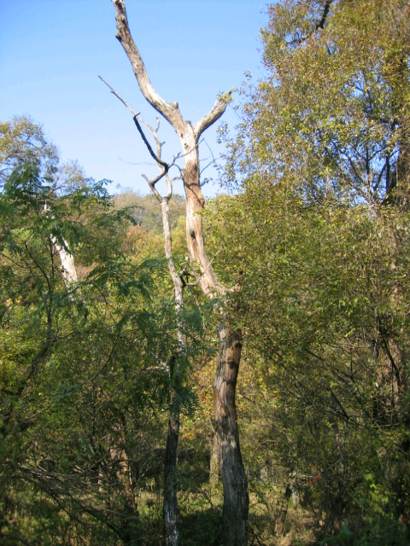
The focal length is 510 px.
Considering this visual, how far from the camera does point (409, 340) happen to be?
730cm

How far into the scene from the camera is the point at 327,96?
912 centimetres

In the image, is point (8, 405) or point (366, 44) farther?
point (366, 44)

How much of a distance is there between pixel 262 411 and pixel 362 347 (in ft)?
11.1

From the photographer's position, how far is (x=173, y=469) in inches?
318

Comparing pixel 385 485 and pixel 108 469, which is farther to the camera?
pixel 108 469

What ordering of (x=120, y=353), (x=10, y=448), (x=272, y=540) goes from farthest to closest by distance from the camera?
1. (x=272, y=540)
2. (x=120, y=353)
3. (x=10, y=448)

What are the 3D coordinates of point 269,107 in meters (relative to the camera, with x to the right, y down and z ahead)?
(1.30, -3.34, 10.35)

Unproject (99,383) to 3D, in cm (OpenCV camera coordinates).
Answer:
(-150, 157, 731)

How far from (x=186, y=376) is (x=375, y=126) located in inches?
204

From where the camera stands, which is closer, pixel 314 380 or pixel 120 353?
pixel 120 353

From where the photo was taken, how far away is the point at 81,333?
235 inches

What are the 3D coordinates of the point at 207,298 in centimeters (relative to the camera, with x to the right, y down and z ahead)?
(4, 48, 970)

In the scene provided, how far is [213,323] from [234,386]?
1.19 metres

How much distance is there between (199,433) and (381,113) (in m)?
8.92

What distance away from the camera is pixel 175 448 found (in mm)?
8336

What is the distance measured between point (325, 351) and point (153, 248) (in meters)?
19.1

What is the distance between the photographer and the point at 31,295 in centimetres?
582

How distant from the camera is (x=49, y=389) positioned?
7.17 meters

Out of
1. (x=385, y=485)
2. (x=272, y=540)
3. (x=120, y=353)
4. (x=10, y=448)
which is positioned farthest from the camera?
(x=272, y=540)

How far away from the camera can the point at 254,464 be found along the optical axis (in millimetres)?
10828

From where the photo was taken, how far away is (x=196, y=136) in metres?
10.6

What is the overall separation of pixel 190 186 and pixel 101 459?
5.39 m
